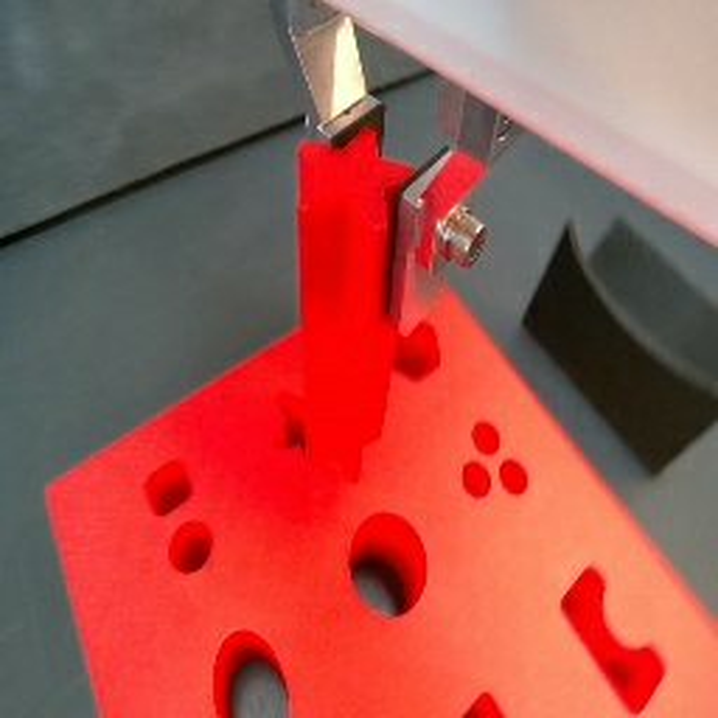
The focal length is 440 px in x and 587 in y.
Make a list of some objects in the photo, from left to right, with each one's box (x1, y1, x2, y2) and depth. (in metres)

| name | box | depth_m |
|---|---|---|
| red board with holes | [48, 292, 718, 718] | 0.198 |
| black curved block | [524, 222, 718, 471] | 0.262 |

